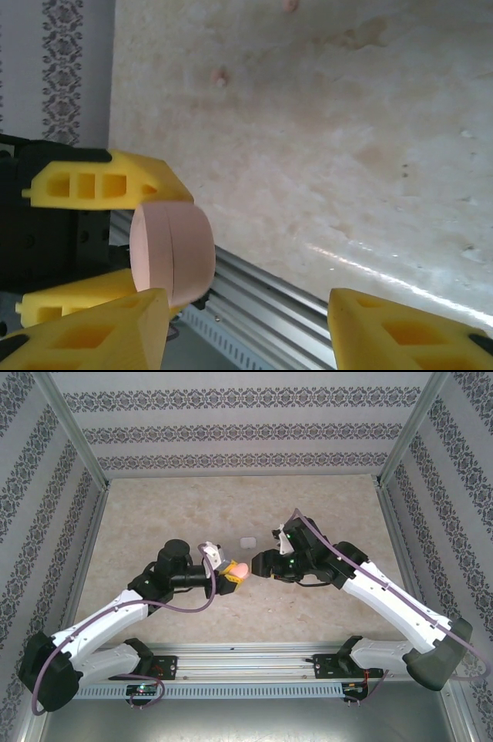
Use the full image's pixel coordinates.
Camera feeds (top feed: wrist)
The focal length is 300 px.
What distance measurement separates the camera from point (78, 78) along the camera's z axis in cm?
63.2

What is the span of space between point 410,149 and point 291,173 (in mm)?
127

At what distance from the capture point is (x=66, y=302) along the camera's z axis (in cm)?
12.2

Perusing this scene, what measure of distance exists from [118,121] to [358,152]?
1.625ft

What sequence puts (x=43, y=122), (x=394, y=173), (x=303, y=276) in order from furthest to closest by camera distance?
(x=43, y=122) > (x=303, y=276) > (x=394, y=173)

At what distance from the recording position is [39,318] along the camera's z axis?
0.399 ft

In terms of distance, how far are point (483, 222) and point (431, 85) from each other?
0.121 m

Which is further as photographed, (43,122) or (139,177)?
(43,122)

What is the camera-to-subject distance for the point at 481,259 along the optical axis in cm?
24.0

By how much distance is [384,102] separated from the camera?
11.04 inches

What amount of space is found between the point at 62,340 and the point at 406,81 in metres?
0.300

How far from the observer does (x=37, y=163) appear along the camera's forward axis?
0.125 m

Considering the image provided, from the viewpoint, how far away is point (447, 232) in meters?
0.254

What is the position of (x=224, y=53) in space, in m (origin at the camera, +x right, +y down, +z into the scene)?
(-0.030, -0.182, 0.407)

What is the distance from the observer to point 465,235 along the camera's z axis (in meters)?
0.246

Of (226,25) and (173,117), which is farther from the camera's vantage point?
(173,117)

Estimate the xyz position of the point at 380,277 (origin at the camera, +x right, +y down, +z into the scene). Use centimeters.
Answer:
(13.0, 8.7, 29.4)
